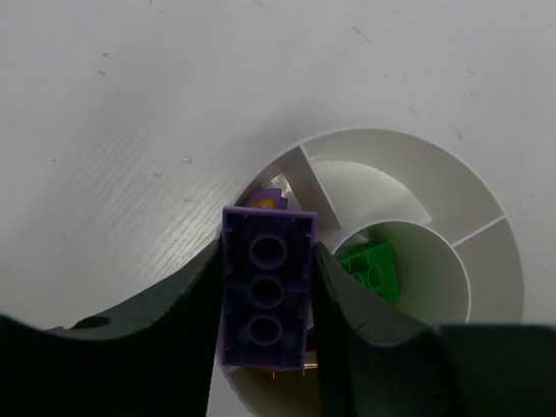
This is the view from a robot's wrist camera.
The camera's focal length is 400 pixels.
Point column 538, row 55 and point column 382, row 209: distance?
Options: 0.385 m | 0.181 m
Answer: 0.181 m
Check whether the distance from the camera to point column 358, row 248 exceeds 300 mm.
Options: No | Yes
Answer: No
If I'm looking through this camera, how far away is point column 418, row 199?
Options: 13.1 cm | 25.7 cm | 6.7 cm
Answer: 25.7 cm
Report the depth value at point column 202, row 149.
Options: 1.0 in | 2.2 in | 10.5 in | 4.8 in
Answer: 10.5 in
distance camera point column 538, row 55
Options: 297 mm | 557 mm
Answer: 297 mm
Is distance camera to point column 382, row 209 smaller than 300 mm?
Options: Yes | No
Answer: Yes
